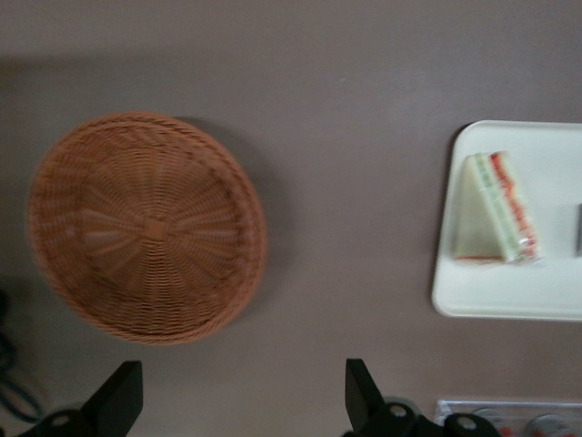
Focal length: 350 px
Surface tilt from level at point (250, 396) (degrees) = 0
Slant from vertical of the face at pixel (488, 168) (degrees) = 46
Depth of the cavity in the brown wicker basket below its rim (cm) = 4.3
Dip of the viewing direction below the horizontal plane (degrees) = 78
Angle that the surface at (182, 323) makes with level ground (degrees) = 47
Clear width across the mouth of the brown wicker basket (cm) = 27.4
